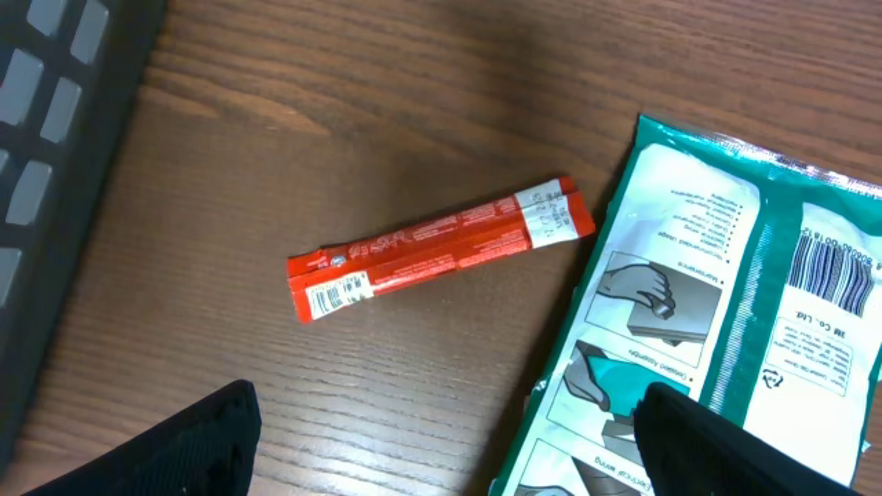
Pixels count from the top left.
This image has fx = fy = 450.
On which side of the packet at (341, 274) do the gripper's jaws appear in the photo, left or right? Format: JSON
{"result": "right"}

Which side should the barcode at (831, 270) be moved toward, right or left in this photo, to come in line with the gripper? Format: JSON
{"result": "left"}

